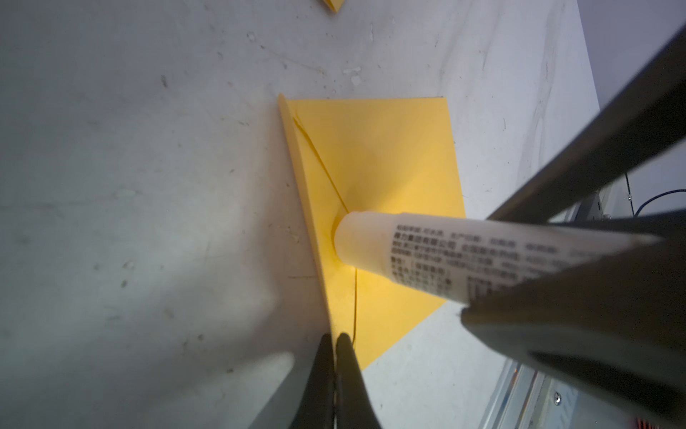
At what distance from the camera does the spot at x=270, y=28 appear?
Roughly 9.1 centimeters.
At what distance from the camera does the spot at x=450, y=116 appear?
Roughly 15.2 centimeters.
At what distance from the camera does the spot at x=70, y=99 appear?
Roughly 6.2 centimeters.
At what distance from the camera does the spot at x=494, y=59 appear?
Roughly 18.8 centimeters.
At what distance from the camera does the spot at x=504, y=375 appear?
Roughly 17.7 centimeters.
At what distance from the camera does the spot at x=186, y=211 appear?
Roughly 7.4 centimeters.
